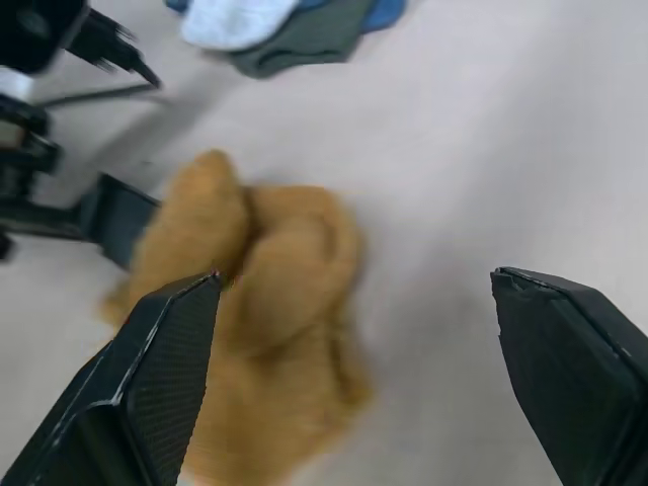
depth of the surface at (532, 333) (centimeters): 8
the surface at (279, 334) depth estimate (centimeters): 13
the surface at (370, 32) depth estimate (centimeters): 25
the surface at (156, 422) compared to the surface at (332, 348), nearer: surface at (156, 422)
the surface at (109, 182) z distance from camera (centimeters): 17
